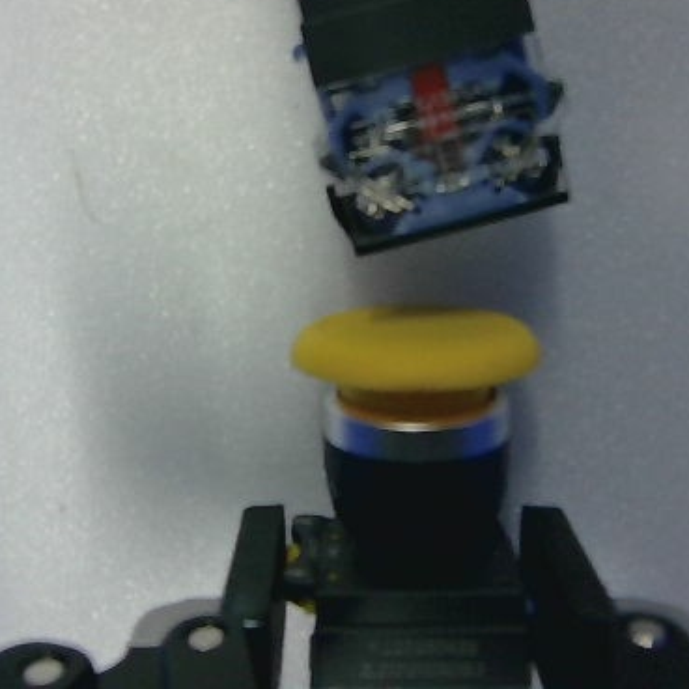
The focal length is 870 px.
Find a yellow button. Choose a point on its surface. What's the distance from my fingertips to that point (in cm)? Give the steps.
Where the fingertips would meet: at (415, 554), depth ≈ 16.0 cm
Yellow button: at (391, 348), depth ≈ 13.2 cm
Ahead = object depth - fingertip depth = 13.2 - 16.0 = -2.8 cm
Right of the fingertips ≈ -0.6 cm
Down from the fingertips ≈ -4.2 cm
Total distance = √(ahead² + right² + down²) = √((-2.8)² + (-0.6)² + (-4.2)²) = 5.1 cm
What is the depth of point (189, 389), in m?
0.156
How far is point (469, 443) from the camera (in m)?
0.130
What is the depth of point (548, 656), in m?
0.107
